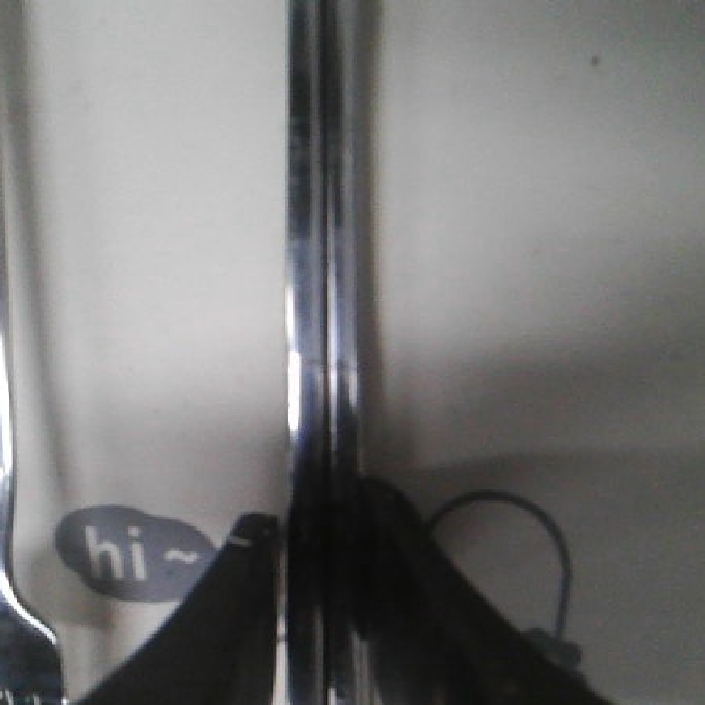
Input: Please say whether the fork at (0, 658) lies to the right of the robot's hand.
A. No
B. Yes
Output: A
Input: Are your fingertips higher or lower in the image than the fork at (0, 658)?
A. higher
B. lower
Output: A
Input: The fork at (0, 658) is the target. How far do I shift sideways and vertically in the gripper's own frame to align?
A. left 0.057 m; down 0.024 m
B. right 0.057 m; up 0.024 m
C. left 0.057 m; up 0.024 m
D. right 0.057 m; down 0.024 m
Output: A
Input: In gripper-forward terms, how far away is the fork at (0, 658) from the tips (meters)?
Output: 0.008 m
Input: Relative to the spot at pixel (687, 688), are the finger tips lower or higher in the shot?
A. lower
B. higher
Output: B
